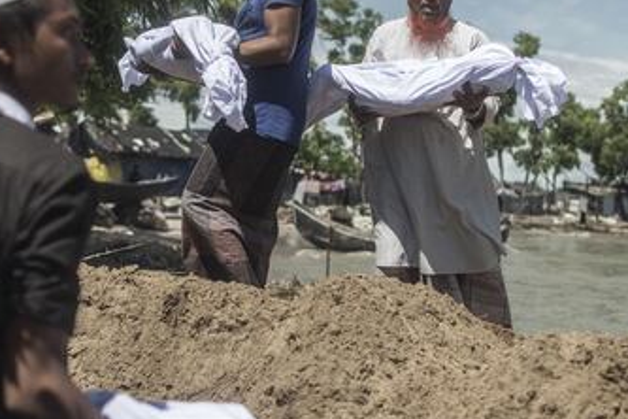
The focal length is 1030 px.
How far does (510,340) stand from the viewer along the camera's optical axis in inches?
156

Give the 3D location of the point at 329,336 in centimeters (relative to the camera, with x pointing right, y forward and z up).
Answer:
(5, 386, -48)

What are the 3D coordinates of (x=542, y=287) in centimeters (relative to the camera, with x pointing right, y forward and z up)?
(344, 1572, -118)

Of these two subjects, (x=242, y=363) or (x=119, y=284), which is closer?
(x=242, y=363)

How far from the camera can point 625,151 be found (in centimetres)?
5435

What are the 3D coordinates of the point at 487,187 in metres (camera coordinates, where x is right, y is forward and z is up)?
(0.86, 5.17, 0.11)

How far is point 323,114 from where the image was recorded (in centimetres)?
524

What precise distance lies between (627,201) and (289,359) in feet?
193

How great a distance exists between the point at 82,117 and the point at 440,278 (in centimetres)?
1959

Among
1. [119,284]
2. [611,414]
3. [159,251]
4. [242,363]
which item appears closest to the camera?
[611,414]

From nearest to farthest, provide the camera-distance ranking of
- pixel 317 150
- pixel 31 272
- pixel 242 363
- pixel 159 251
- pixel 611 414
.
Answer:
1. pixel 31 272
2. pixel 611 414
3. pixel 242 363
4. pixel 159 251
5. pixel 317 150

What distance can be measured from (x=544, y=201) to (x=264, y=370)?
6090 centimetres

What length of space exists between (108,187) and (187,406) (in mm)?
15849

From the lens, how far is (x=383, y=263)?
5.21 meters

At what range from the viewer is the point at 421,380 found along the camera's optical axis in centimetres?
357

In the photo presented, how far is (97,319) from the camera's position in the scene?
453 cm

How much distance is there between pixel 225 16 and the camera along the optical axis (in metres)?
12.7

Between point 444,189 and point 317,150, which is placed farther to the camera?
point 317,150

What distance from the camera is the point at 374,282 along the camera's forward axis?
412 cm

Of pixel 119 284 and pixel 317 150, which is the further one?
pixel 317 150

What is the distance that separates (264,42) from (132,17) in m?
5.31

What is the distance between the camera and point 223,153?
15.2 feet

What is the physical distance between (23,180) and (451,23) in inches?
154
